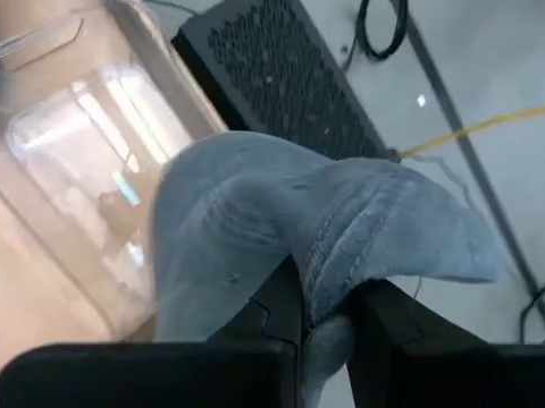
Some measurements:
What distance separates the point at column 316, row 51 from the camera?
Approx. 0.73 metres
What distance separates the point at column 346, row 62 from the camera?
Approx. 1.40 metres
What distance separates the point at column 408, row 224 from the camera?
Approx. 0.10 metres
What distance separates the point at column 533, row 74 from the camera?
Approx. 1.76 metres
What distance separates the point at column 317, row 83 from the camera?
Approx. 0.74 metres
What distance separates the point at column 410, row 19 from the camera?
Approx. 1.50 metres
Find the distance between the point at column 503, row 176 and the camera.
Approx. 1.72 metres
Let me check the distance from the point at column 410, row 19 to the point at column 408, row 224.
Approx. 1.69 metres
